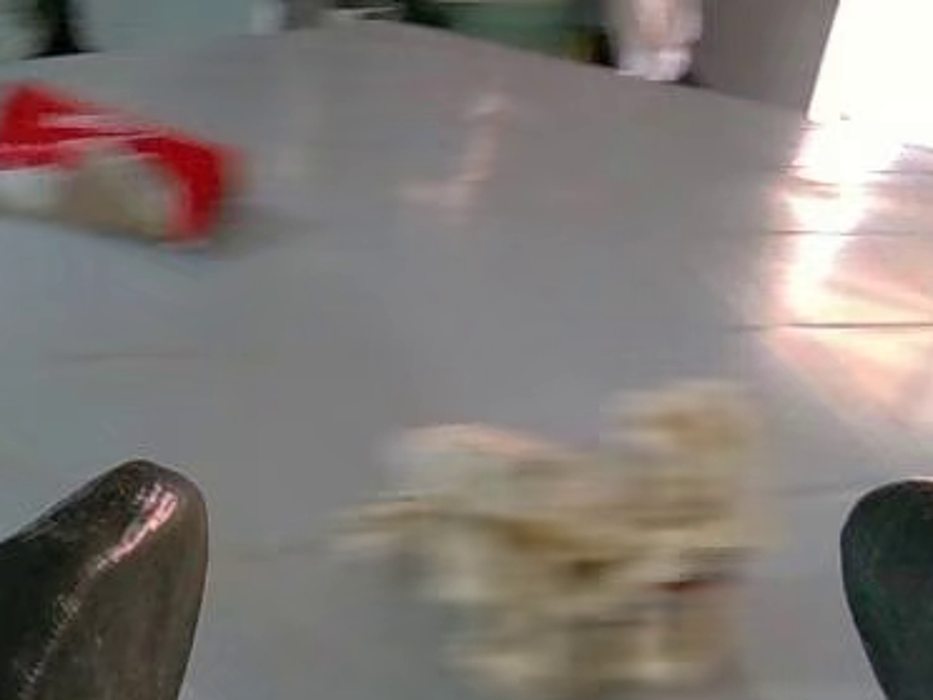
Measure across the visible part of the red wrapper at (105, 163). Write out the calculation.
True size ~ 4.8 cm
Edges: (85, 225), (122, 113)
Apparent size = sqrt((122 - 85)**2 + (225 - 113)**2) = 118 px
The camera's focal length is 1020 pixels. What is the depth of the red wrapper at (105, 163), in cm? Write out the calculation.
Depth = focal length * true size / apparent size = 1020 * 4.8 / 118 = 41.5 cm
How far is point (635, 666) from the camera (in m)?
0.214
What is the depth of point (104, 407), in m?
0.297
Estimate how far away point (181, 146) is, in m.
0.406
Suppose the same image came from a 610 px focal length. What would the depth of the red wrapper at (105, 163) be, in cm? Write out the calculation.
Depth = focal length * true size / apparent size = 610 * 4.8 / 118 = 24.8 cm
